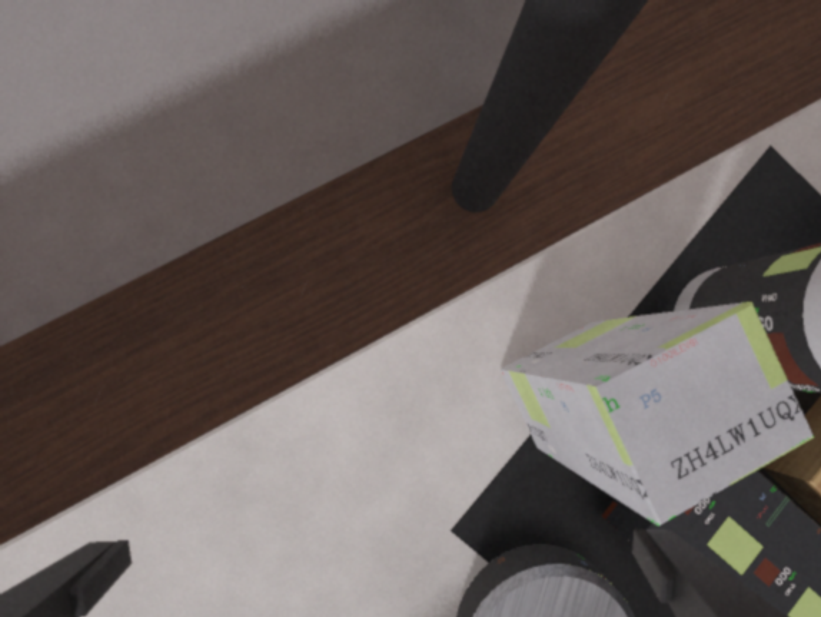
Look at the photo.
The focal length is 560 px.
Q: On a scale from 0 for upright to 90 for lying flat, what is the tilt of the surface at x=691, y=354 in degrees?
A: 90 degrees
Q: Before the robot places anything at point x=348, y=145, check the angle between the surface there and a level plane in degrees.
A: 90 degrees
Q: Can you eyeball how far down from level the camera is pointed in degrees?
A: 85 degrees
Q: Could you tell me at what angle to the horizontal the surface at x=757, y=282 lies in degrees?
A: 90 degrees
